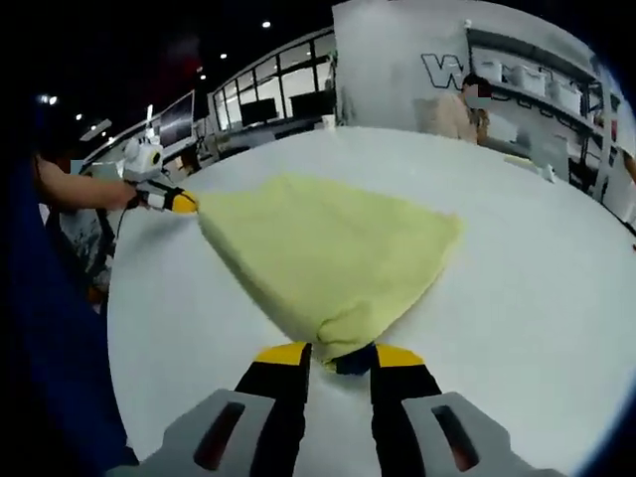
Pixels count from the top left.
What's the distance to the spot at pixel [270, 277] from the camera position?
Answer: About 191 mm from the camera.
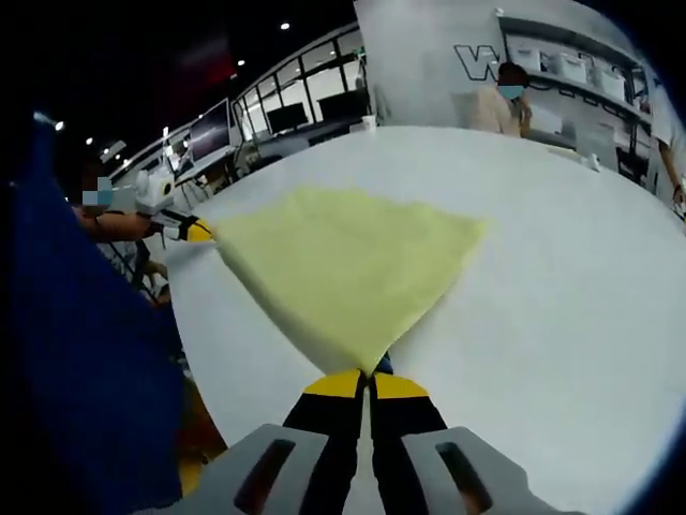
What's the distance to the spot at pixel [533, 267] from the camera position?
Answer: About 185 mm from the camera.
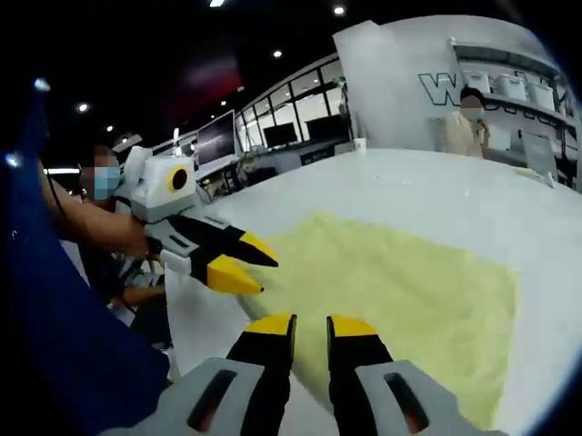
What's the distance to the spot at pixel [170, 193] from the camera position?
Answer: About 162 mm from the camera.
